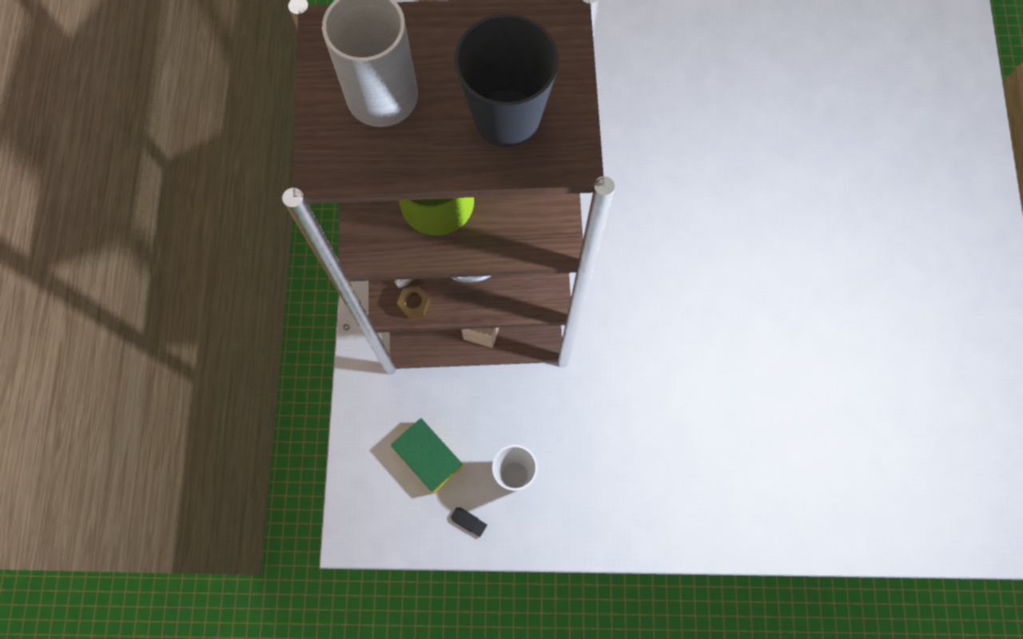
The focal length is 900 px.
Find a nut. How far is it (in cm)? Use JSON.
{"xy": [411, 293], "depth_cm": 124.8}
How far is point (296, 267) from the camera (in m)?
2.517
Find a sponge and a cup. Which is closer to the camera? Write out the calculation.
Sponge: at (427, 455), depth ≈ 140.0 cm
Cup: at (507, 74), depth ≈ 82.2 cm
Compare the depths: 82.2 < 140.0
Closer to the camera: cup
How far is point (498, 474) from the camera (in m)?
1.369
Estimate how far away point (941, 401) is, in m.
1.463
